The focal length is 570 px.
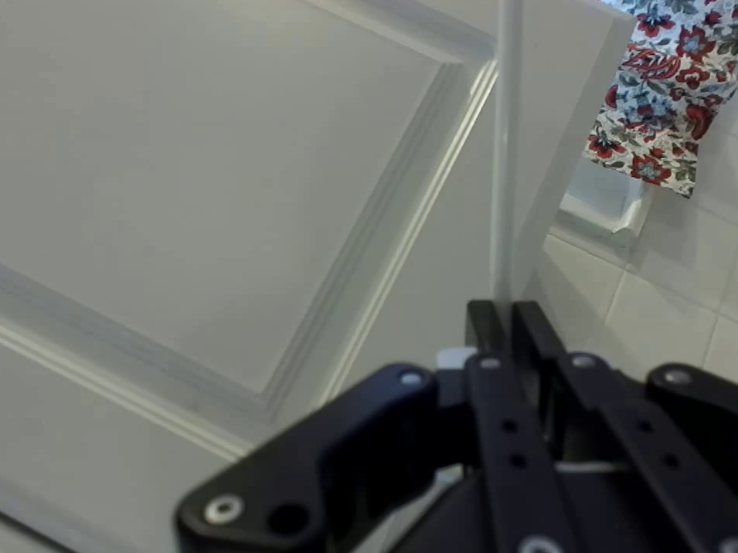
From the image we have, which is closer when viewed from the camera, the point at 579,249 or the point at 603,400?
the point at 603,400

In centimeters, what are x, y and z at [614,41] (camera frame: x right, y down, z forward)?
(14.3, -13.7, 32.2)

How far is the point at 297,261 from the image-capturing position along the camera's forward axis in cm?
28.1

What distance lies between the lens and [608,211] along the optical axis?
2.002 ft

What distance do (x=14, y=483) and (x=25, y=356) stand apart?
0.177 ft

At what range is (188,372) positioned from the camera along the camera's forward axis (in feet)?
0.870

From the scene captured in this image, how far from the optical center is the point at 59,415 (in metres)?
0.258

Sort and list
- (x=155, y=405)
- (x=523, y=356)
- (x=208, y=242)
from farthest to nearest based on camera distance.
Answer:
1. (x=208, y=242)
2. (x=155, y=405)
3. (x=523, y=356)

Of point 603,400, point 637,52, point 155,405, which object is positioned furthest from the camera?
point 637,52

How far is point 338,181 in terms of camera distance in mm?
293

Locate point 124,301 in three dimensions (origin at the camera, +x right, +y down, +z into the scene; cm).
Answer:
(-11.4, 1.2, 27.3)

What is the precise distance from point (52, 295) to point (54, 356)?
29 mm

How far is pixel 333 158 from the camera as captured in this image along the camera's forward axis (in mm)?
297

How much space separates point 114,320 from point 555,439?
8.45 inches

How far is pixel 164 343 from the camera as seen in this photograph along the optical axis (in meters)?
0.268

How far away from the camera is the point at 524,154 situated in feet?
0.978

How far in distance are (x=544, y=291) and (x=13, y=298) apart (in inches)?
19.21

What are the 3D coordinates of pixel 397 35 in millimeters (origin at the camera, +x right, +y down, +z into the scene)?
(16, -136, 319)

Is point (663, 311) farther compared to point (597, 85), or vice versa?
point (663, 311)

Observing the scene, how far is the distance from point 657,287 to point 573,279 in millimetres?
96

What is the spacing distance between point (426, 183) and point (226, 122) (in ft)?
0.357

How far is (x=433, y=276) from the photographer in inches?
11.03

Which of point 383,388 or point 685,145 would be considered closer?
point 383,388
